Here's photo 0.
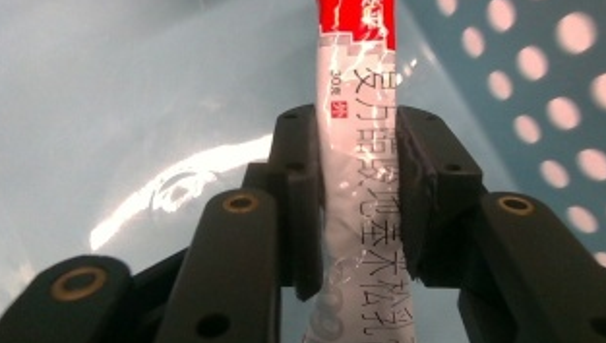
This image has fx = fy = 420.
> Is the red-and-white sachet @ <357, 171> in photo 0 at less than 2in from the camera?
no
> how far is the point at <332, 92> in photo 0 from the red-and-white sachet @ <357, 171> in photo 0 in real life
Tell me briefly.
Just about 0.7in.
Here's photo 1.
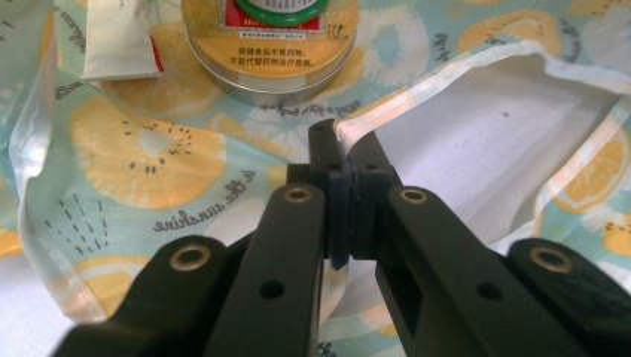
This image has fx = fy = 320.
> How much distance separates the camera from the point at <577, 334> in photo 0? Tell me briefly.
It's roughly 1.9in from the lens.
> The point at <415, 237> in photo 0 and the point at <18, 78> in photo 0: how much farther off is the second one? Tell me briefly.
Close to 2.3in.
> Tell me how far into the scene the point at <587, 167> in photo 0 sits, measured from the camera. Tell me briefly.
Looks like 4.1in.
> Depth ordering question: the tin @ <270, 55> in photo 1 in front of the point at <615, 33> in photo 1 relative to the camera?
yes
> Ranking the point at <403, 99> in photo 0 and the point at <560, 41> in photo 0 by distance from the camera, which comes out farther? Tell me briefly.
The point at <403, 99> in photo 0 is the farther one.
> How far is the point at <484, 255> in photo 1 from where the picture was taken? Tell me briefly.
Approximately 2.3in.
